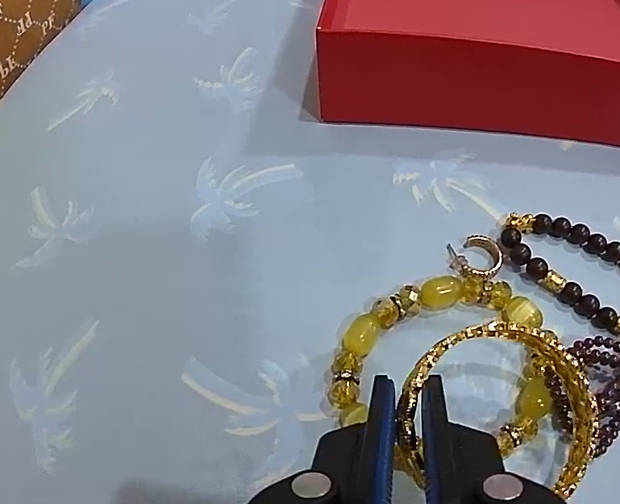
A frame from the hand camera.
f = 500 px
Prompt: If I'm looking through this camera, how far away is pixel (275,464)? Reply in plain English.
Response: Pixel (275,464) has a depth from the camera of 13.8 cm.

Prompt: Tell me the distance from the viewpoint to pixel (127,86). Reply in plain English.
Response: Along the camera's viewing axis, pixel (127,86) is 26.0 cm out.

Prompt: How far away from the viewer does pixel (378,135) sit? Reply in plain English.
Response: Looking through the camera, pixel (378,135) is about 21.8 cm away.

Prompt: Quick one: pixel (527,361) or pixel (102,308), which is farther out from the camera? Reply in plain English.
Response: Of pixel (102,308) and pixel (527,361), the more distant from the viewpoint is pixel (102,308).

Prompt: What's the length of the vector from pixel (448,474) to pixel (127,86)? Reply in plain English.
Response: Measured point to point, pixel (448,474) and pixel (127,86) are 26.0 cm apart.

